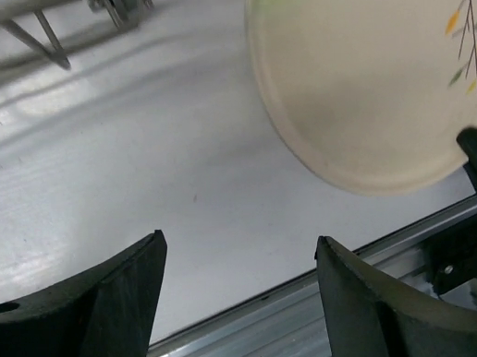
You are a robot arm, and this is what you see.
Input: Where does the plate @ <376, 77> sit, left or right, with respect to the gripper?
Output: right
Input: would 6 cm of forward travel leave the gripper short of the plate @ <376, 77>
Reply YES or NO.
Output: YES
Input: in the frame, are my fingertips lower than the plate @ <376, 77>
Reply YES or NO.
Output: YES
